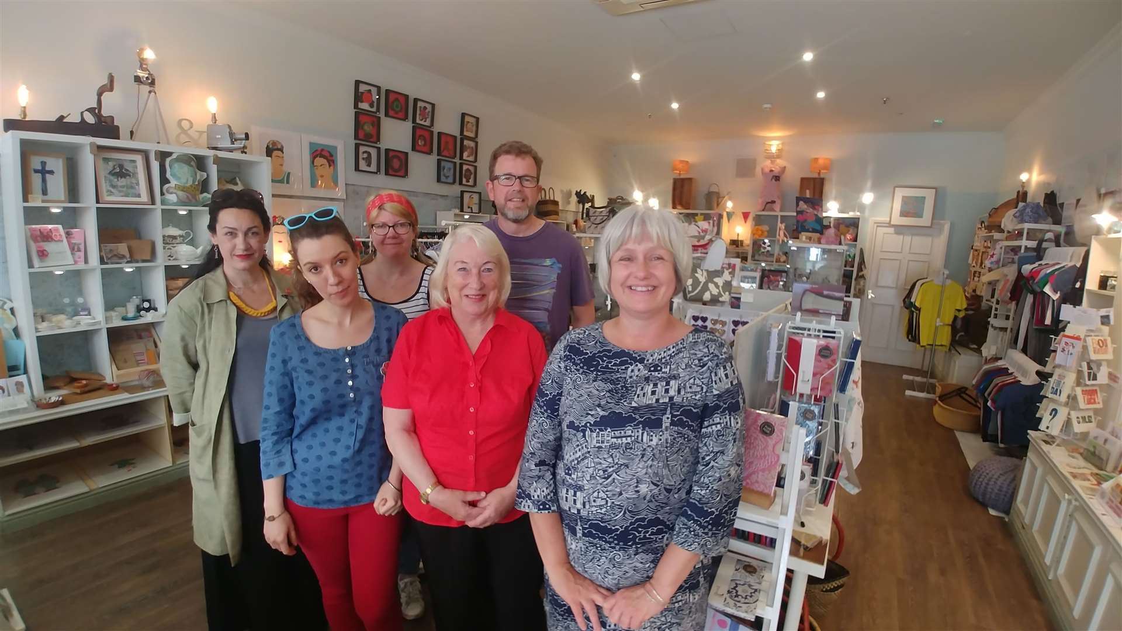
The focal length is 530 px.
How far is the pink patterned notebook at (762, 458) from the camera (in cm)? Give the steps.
Edges: (766, 411), (754, 505)
Physical span ≈ 24.0 cm
Apparent span = √((766 - 754)² + (505 - 411)²) = 95 px
Depth = focal length · physical span / apparent span = 530 · 24.0 / 95 = 133.9 cm
